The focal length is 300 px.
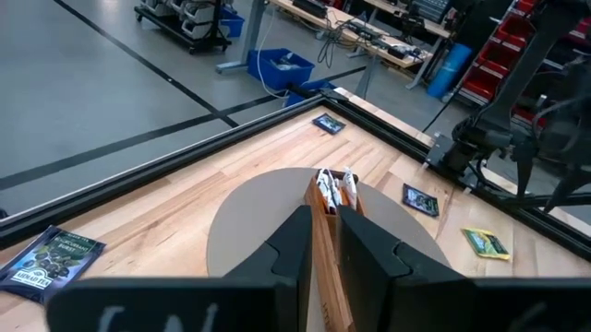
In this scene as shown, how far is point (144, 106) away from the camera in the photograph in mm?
2011

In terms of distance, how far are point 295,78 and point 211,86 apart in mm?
759

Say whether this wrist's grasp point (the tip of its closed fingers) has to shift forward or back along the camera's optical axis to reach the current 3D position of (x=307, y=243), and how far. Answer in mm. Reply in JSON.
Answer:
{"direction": "back", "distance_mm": 33}

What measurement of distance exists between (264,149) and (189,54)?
265.6 cm

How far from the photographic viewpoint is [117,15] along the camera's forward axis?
3.048 metres

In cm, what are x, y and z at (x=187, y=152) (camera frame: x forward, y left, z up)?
(48.5, 17.9, 2.6)

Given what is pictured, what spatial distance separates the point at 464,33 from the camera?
357.9 centimetres

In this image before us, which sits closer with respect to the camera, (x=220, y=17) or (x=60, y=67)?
(x=60, y=67)

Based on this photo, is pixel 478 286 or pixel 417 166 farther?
pixel 417 166

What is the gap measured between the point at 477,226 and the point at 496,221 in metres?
0.066

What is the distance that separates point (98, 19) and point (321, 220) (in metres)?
3.444

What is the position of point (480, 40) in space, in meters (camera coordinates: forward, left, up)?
(3.529, -2.180, 1.536)

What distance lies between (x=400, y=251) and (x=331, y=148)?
59.0 cm

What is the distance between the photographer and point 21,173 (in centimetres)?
134.9

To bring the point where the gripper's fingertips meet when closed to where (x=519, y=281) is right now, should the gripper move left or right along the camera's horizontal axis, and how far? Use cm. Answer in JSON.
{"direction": "right", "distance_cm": 1.6}

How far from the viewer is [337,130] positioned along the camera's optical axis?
0.721 m

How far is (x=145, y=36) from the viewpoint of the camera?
2854 millimetres

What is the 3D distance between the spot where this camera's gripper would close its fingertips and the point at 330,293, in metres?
0.270

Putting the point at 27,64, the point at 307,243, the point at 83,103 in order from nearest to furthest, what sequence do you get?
the point at 307,243
the point at 83,103
the point at 27,64

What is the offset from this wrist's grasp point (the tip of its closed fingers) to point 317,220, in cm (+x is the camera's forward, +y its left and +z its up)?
(32.2, -1.8, -5.6)

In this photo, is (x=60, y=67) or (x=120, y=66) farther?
(x=120, y=66)

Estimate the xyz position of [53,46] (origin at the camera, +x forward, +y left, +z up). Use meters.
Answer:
(2.246, 1.859, 0.928)

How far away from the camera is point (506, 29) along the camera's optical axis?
11.078ft

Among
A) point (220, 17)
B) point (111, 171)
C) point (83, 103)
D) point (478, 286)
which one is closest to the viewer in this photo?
point (478, 286)

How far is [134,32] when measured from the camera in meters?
2.856

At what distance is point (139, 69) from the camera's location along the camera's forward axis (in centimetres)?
236.0

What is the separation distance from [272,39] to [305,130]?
318.0cm
